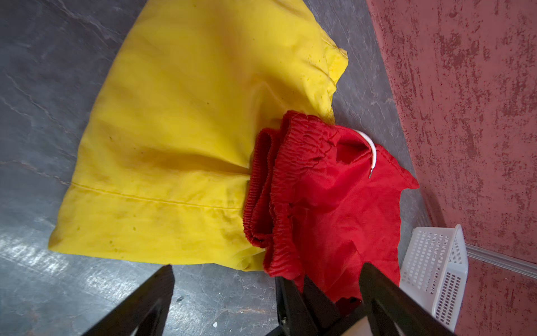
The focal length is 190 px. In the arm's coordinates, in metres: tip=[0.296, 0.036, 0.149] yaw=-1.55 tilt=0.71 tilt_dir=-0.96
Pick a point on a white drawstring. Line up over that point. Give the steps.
White drawstring: pixel (373, 151)
Going straight down, the gripper lands at: (200, 214)
Gap right in the picture: about 0.240 m
Gap up in the picture: about 0.054 m
Picture right, in the arm's axes = (cos(yaw), sin(yaw)) = (cos(-1.55), sin(-1.55)) = (0.021, -1.000)
Picture up, in the arm's axes = (-sin(yaw), cos(yaw)) = (1.000, 0.021)
Move = gap right * picture right + gap up * picture up = 0.240 * (0.021, -1.000) + 0.054 * (1.000, 0.021) = (0.059, -0.239) m
Goal = tip + move = (0.296, 0.036) + (0.059, -0.239) = (0.355, -0.203) m
Length of the move = sqrt(0.059^2 + (-0.239)^2) = 0.246 m
Lined up before the move (within 0.02 m)? 0.246 >= 0.02, so no
